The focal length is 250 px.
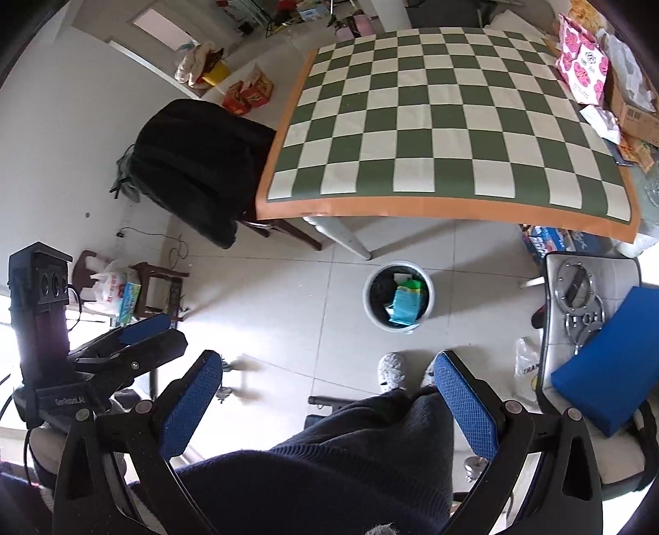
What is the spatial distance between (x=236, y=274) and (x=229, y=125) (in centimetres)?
92.6

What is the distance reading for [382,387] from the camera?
3.233ft

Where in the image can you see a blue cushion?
[610,379]

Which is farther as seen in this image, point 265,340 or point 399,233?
point 265,340

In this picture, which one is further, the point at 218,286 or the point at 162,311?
the point at 162,311

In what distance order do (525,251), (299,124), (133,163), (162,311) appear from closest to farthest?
(299,124) → (133,163) → (525,251) → (162,311)

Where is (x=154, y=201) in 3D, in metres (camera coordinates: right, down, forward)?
(-0.724, -0.328, 0.843)

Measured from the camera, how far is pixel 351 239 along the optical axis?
0.92 metres

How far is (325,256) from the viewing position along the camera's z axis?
1.30 meters

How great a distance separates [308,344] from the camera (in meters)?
1.25

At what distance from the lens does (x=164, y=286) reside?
1.99 meters

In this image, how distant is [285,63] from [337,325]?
268.3 centimetres

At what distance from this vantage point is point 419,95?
1.423ft

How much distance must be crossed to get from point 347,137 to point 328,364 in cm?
99.9

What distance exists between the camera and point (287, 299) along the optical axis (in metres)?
1.35

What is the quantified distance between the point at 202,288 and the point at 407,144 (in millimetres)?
1700

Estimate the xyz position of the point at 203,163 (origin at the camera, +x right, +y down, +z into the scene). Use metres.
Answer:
(-0.520, -0.487, 0.890)

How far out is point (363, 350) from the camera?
1126 mm
